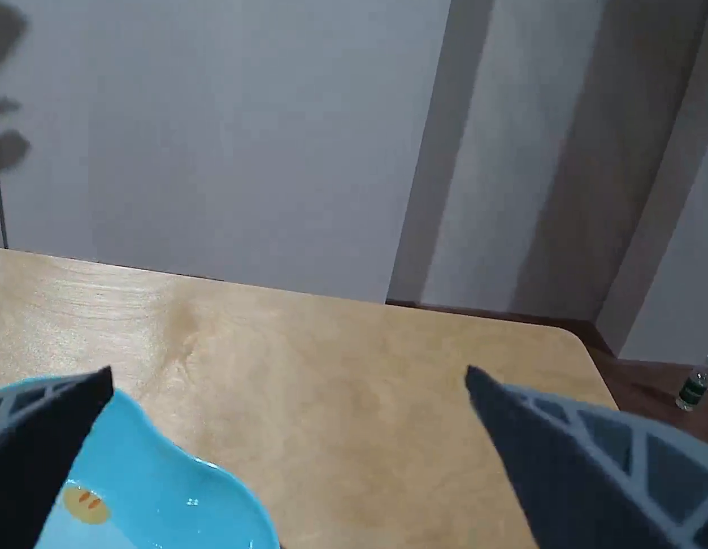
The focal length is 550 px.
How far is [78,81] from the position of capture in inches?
57.88

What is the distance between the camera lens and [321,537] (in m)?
0.296

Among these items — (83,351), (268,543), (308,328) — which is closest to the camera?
(268,543)

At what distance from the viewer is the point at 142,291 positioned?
1.468 ft

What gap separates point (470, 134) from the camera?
162.3cm

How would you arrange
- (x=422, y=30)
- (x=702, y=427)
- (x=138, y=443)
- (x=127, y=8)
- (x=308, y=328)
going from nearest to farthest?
(x=138, y=443), (x=308, y=328), (x=422, y=30), (x=127, y=8), (x=702, y=427)

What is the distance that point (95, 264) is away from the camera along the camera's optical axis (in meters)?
0.467

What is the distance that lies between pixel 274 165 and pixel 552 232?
93.6 cm

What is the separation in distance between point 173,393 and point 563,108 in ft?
5.065

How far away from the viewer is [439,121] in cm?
160.0

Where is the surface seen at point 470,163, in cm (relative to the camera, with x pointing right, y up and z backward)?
(35.8, 33.0, -167.0)

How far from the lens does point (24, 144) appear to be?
5.103 feet

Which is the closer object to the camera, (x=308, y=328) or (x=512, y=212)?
(x=308, y=328)

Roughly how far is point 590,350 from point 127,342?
172.1cm

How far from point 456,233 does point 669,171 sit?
0.654 metres

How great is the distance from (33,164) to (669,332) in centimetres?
209.5

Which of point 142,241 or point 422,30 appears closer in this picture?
point 422,30

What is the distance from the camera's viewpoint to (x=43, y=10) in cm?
136.1

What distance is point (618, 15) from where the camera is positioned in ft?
4.825

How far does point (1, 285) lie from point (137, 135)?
1269 millimetres

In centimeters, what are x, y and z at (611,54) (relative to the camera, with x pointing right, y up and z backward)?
(74.3, 61.3, -152.3)

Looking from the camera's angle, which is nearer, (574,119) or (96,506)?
(96,506)

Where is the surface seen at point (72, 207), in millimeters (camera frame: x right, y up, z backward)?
(-909, 207, -1670)
